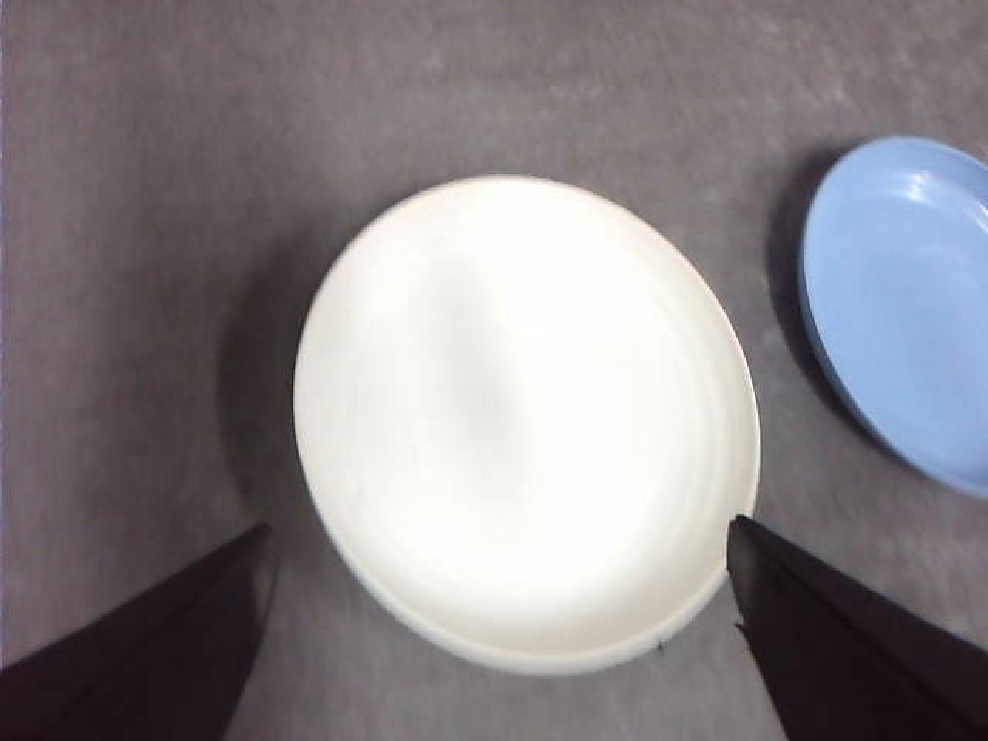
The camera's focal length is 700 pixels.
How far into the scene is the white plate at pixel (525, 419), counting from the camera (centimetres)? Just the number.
31.2

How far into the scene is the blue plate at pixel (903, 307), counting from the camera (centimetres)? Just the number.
39.4

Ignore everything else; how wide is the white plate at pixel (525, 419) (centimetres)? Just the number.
20.3

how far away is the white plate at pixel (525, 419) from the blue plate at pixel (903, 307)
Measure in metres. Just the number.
0.236

